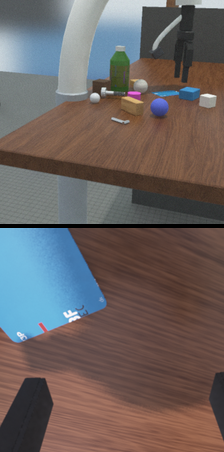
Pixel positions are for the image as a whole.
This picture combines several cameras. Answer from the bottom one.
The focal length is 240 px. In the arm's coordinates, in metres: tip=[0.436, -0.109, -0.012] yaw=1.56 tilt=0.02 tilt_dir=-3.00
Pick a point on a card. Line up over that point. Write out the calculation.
Card: at (30, 279)
Spot straight below the gripper: (129, 344)
Gap right in the picture ≈ -0.042 m
Gap up in the picture ≈ 0.037 m
Picture right, in the arm's axes = (cos(yaw), sin(yaw)) = (cos(1.56), sin(1.56)) = (0.011, 1.000)
Picture up, in the arm's axes = (-sin(yaw), cos(yaw)) = (-1.000, 0.011)
Move = gap right * picture right + gap up * picture up = -0.042 * (0.011, 1.000) + 0.037 * (-1.000, 0.011) = (-0.037, -0.042) m
Target = tip + move = (0.436, -0.109) + (-0.037, -0.042) = (0.399, -0.151) m
Length of the move = sqrt((-0.037)^2 + (-0.042)^2) = 0.056 m
Lined up before the move (within 0.02 m)? 0.056 >= 0.02, so no
